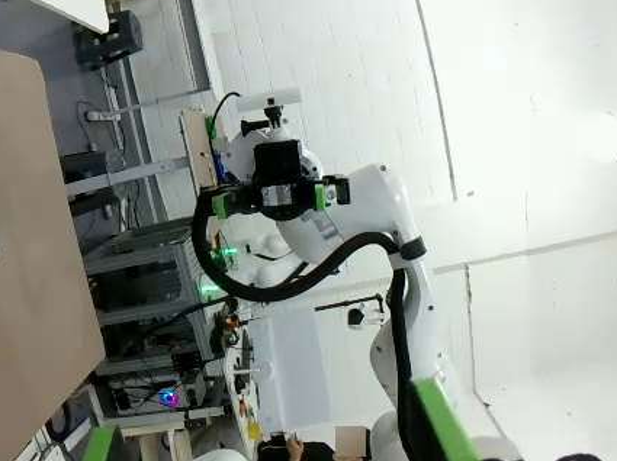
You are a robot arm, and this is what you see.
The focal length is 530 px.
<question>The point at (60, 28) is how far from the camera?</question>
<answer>291.7 cm.</answer>
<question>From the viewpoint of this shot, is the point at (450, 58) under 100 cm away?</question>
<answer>No.</answer>
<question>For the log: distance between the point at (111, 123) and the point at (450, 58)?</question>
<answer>248.5 cm.</answer>
